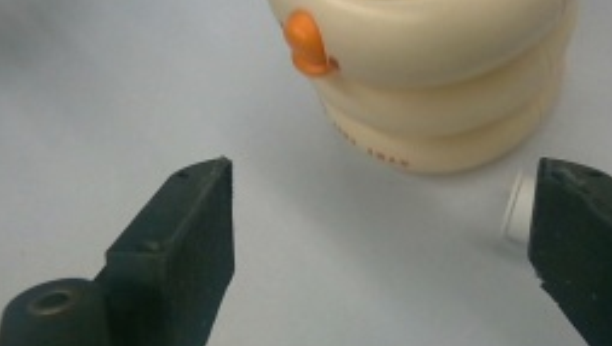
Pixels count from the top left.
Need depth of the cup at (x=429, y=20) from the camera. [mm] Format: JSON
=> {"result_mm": 135}
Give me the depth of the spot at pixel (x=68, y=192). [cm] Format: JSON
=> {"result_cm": 27.6}
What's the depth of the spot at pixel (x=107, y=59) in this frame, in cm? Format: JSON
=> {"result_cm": 30.7}
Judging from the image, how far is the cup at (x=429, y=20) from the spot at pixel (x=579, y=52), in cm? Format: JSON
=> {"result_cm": 12.3}
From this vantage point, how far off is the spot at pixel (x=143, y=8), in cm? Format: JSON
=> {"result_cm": 31.6}
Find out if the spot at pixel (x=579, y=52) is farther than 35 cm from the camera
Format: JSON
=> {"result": false}
